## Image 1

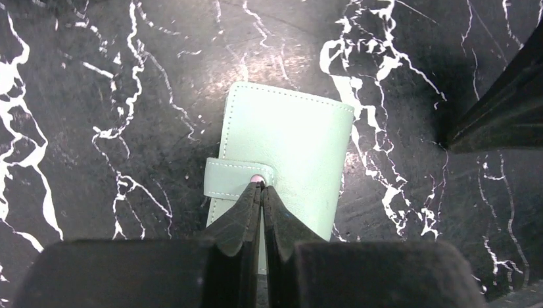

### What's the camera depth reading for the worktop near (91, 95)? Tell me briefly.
Roughly 161 millimetres from the viewpoint.

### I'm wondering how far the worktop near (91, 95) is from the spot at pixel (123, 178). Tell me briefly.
51 millimetres

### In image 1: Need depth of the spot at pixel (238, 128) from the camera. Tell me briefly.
It's 153 millimetres away.

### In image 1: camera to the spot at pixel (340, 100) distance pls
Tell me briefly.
The depth is 181 millimetres.

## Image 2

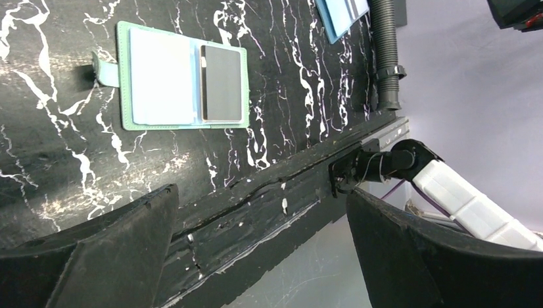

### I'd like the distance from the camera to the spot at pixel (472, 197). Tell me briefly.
Roughly 438 millimetres.

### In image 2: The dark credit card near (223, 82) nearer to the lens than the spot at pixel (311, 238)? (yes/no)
yes

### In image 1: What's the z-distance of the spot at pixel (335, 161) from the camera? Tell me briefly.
Roughly 159 millimetres from the viewpoint.

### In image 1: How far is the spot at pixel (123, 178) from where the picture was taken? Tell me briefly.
Roughly 168 millimetres.

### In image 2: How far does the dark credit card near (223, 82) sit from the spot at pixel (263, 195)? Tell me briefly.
It comes to 174 millimetres.

